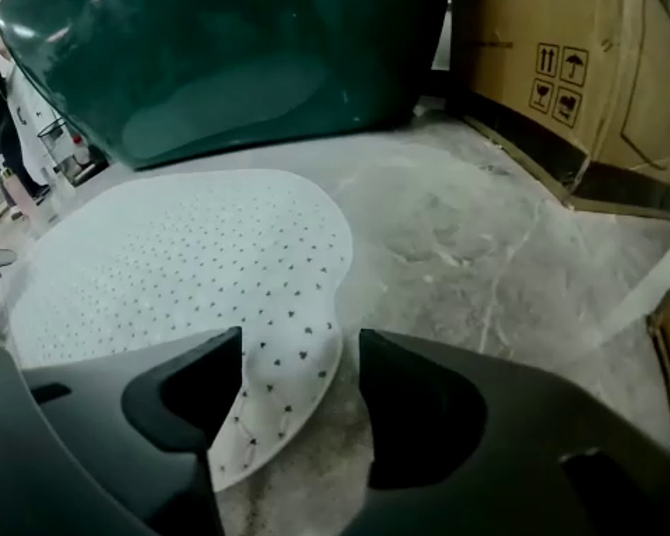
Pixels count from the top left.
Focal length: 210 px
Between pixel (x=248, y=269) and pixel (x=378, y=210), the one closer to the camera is pixel (x=248, y=269).
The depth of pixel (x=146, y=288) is 16.6 cm.
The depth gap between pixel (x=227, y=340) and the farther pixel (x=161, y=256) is 10.9 cm.
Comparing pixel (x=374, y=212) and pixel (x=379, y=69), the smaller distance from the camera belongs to pixel (x=374, y=212).
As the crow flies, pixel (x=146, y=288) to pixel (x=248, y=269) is 11.5 cm.
